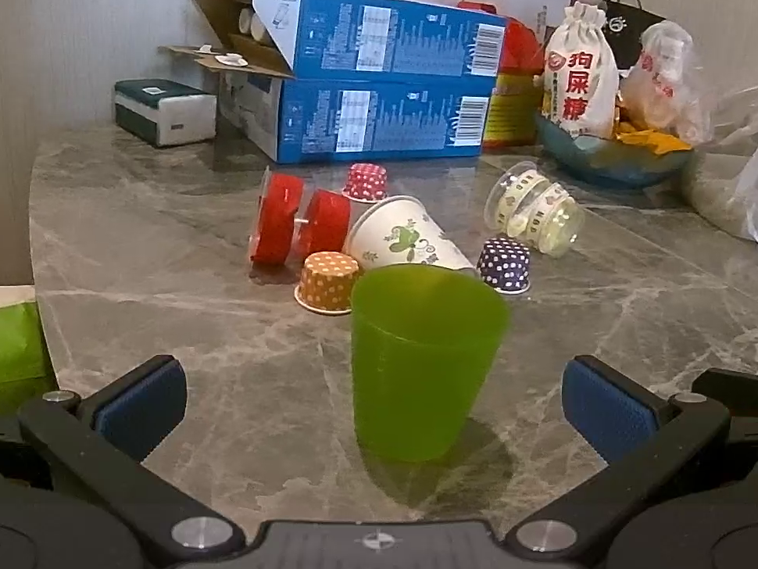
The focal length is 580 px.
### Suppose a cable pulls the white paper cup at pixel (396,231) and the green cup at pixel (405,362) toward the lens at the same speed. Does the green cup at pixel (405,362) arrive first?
yes

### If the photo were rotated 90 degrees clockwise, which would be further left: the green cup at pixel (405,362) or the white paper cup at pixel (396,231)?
the green cup

